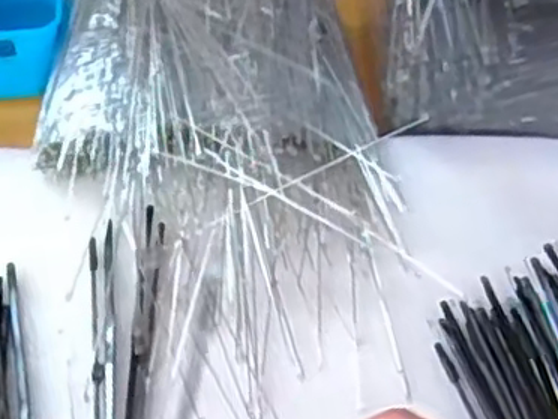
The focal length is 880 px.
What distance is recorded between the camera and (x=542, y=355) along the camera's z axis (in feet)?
1.492

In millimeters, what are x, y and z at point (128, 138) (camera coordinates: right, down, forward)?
(-89, -42, 518)

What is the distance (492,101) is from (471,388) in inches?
7.58

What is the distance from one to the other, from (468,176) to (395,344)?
5.45 inches

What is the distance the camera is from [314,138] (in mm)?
528

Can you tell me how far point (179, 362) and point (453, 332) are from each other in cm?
14.8

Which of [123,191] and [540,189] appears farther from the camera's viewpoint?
[540,189]

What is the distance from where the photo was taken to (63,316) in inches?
18.51

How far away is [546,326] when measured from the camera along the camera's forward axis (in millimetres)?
464

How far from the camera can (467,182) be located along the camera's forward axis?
556 mm

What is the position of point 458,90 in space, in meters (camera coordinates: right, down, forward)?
(0.114, -0.075, 0.562)

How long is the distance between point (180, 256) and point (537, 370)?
196mm

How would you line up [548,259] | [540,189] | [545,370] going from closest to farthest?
[545,370] → [548,259] → [540,189]

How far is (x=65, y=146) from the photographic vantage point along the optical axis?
1.704 ft

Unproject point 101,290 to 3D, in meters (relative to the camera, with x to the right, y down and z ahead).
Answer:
(-0.097, 0.044, 0.478)

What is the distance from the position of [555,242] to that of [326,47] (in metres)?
0.203

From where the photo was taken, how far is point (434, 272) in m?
0.506

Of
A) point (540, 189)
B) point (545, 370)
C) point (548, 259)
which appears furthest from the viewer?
point (540, 189)

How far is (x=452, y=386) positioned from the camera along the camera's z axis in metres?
0.458

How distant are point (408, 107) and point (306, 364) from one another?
0.620ft

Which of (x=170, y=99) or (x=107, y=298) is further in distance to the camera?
(x=170, y=99)

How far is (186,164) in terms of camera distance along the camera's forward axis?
507 mm
